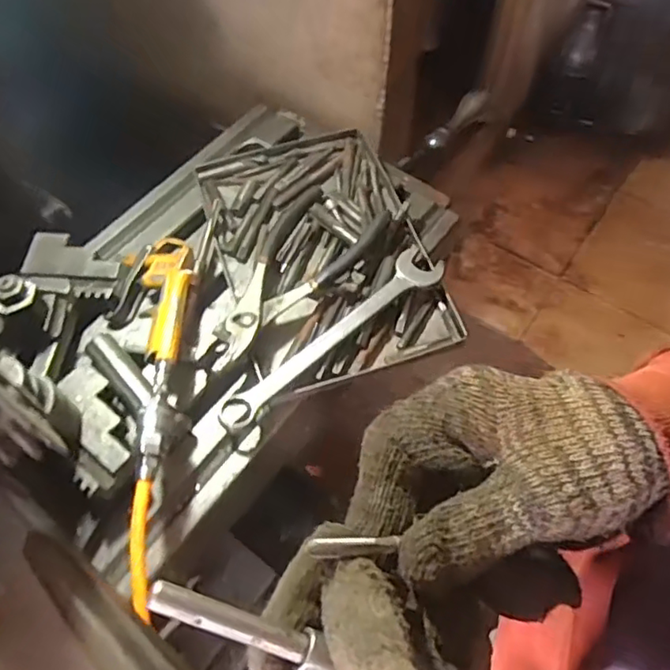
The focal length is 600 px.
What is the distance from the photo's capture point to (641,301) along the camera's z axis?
152.0 centimetres

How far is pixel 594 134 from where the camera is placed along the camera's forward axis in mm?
1780

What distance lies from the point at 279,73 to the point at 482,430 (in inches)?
37.04

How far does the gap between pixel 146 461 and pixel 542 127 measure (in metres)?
1.704

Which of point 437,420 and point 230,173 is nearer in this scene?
point 437,420

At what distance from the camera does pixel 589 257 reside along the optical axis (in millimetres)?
1607

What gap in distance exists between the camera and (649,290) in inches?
61.22

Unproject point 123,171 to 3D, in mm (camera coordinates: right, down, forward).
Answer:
(-443, -344, 1251)

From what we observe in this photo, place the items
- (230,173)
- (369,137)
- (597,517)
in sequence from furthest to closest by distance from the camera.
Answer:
1. (369,137)
2. (230,173)
3. (597,517)

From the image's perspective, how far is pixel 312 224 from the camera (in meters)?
0.522

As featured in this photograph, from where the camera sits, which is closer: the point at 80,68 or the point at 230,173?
the point at 230,173

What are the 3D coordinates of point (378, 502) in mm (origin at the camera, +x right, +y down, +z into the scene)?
(19, 73, 259)

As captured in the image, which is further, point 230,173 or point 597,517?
point 230,173

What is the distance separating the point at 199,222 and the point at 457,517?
38.2cm

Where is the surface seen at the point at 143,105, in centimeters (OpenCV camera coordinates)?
(-36.7, -44.0, 114.3)

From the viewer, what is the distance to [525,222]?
1.640 metres

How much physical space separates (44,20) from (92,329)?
0.823 metres

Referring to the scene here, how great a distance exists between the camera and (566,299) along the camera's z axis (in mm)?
1521

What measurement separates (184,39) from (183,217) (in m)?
0.667

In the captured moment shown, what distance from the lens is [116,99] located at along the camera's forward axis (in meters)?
1.134

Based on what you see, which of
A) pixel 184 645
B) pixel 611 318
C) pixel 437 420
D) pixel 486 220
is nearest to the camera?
pixel 437 420

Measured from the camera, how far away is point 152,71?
109.2cm

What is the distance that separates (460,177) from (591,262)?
1.387 feet
